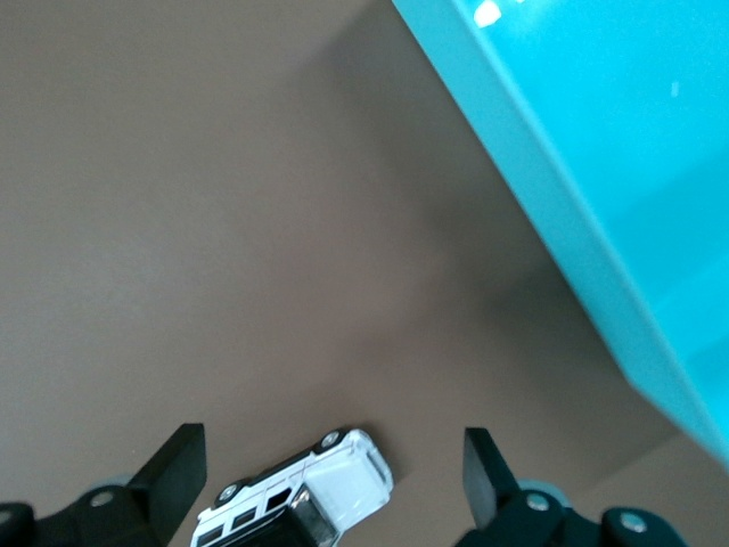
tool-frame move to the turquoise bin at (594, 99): right: 14.8 centimeters, up: 15.2 centimeters and forward: 11.5 centimeters
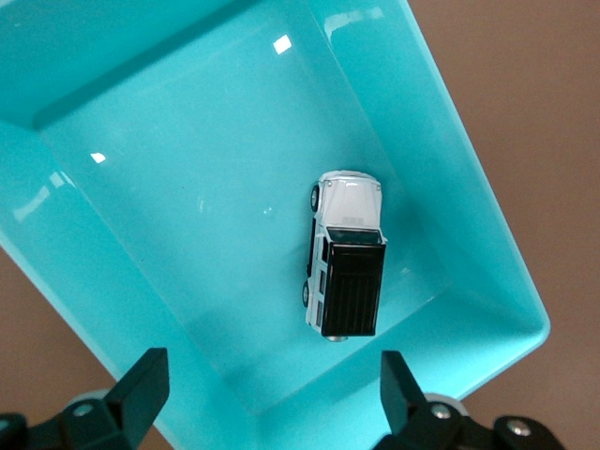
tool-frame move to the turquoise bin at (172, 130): left: 8.6 centimeters, up: 11.8 centimeters and forward: 12.3 centimeters
